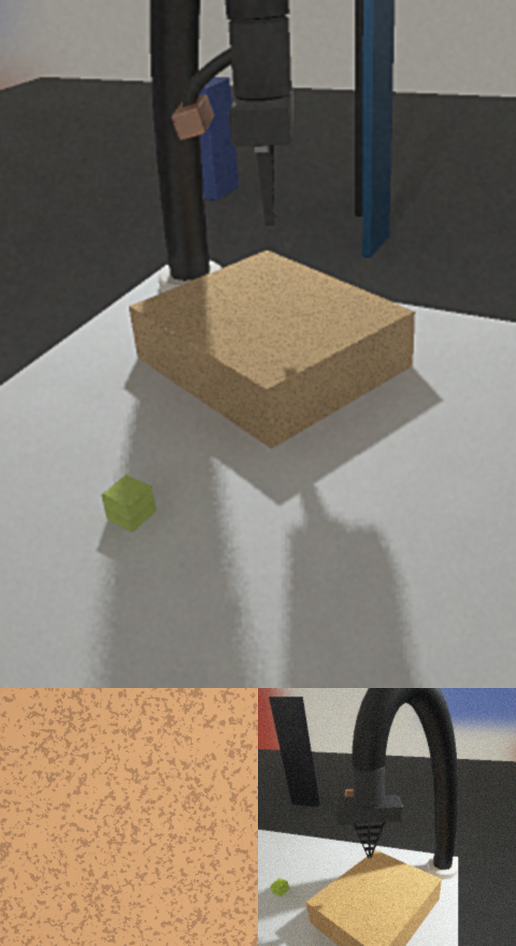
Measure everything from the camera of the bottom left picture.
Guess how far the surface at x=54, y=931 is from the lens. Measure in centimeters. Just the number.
22.3
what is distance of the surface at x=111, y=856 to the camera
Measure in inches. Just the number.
8.5
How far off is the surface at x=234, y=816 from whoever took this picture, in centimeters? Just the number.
21.6
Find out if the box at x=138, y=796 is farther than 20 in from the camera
no
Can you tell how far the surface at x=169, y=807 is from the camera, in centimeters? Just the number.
21.2
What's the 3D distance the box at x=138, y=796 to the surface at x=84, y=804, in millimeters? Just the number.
24
